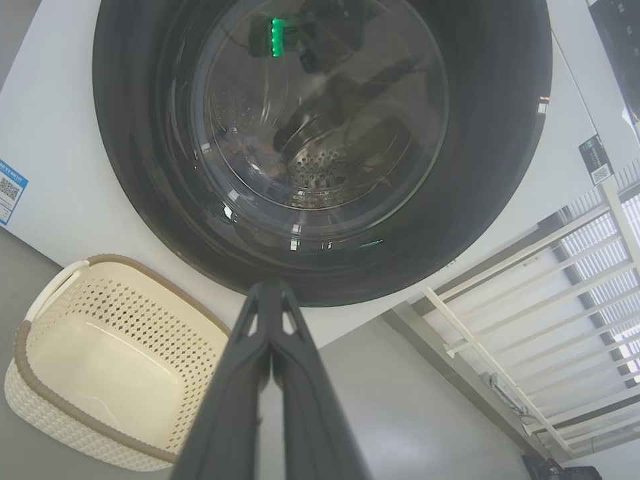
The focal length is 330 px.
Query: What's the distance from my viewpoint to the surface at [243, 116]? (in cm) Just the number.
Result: 39.5
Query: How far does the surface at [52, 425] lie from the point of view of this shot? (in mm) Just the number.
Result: 309
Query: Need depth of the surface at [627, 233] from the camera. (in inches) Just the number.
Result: 60.0
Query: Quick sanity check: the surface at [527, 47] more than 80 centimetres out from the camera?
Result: no
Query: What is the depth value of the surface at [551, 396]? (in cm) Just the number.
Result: 219.9
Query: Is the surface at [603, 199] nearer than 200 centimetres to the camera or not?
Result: yes
